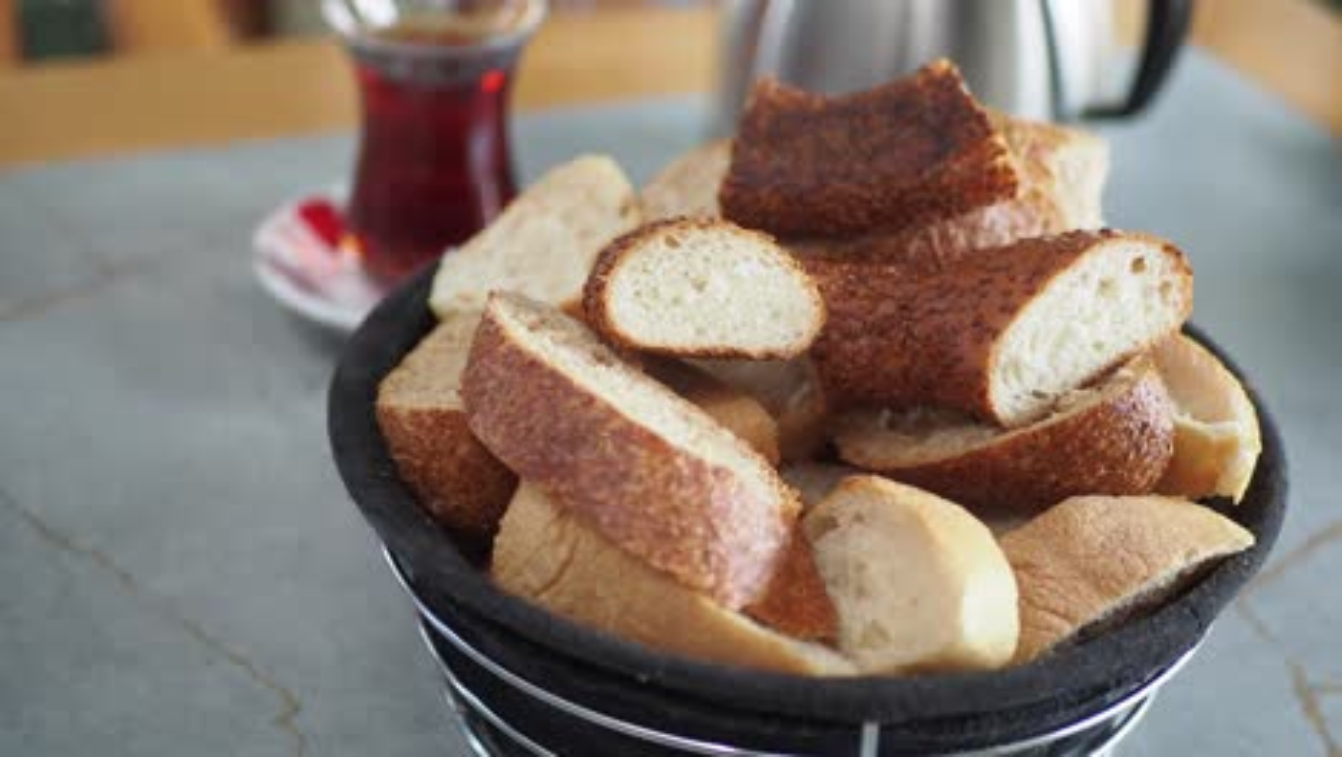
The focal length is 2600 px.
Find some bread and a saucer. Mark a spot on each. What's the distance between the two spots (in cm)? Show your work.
Bread: at (999, 322), depth ≈ 55.8 cm
Saucer: at (313, 262), depth ≈ 79.4 cm
Offset in the image plane ≈ 18.1 cm
Depth offset = 79.4 − 55.8 = 23.6 cm
Total distance = √(offset in the image plane² + depth offset²) = √(18.1² + 23.6²) = 29.7 cm
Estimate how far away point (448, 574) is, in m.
0.519
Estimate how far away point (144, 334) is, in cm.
77.2
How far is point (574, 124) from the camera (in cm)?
94.2
